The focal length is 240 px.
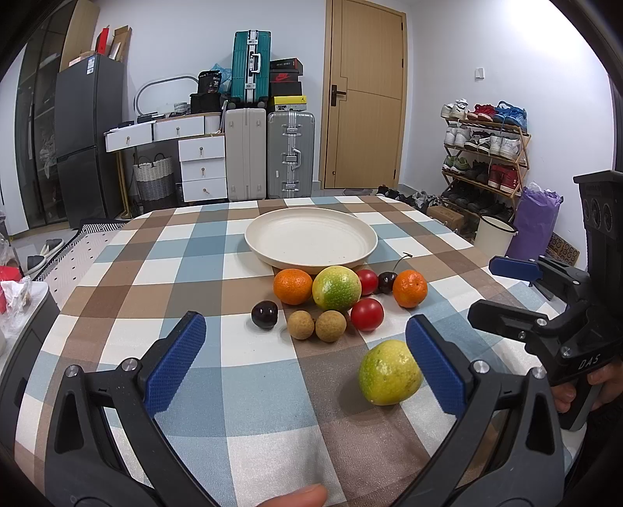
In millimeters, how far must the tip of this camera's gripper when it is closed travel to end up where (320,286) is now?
133

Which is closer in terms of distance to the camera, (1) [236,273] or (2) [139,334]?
(2) [139,334]

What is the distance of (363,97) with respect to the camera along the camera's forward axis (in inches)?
100.73

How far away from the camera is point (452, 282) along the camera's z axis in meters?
0.34

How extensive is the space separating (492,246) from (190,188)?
2339mm

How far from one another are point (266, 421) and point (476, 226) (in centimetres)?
205.7

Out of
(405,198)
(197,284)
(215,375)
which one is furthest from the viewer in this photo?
(405,198)

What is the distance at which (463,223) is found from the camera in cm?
173.3

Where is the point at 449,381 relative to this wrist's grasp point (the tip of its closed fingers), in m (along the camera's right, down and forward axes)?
(0.050, 0.012, -0.069)

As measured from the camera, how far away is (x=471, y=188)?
68.89 inches

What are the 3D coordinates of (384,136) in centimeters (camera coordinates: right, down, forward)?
(109.1, -147.0, 289.6)

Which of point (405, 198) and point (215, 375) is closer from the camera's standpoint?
point (215, 375)

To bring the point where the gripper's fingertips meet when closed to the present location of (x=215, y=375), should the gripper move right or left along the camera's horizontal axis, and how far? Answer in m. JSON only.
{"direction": "left", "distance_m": 0.084}

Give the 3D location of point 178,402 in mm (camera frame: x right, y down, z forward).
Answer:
(-112, 141, 158)

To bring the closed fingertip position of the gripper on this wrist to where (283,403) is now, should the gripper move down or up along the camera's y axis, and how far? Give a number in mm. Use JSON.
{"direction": "down", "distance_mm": 102}

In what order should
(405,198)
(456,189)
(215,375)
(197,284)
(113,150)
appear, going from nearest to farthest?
1. (215,375)
2. (197,284)
3. (113,150)
4. (456,189)
5. (405,198)

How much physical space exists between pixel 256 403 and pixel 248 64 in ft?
6.93

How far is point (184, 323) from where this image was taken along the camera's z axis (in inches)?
3.51

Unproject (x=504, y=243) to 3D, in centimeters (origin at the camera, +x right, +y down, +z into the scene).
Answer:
(128.2, -0.4, 114.1)

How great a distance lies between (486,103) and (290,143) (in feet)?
6.34

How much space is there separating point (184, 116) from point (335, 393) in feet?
6.57

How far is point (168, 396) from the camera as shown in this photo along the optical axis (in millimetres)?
63

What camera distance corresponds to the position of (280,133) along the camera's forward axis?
6.125 ft

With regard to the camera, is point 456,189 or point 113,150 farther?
point 456,189

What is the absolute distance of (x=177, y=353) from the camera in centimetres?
7.5

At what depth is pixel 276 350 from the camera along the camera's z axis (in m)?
0.23

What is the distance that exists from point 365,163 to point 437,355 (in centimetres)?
329.3
